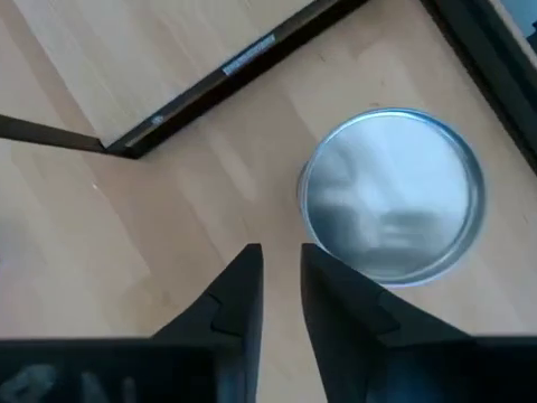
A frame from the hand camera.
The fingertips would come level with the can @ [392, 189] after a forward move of 0.039 m.
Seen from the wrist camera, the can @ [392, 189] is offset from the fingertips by 0.048 m right.
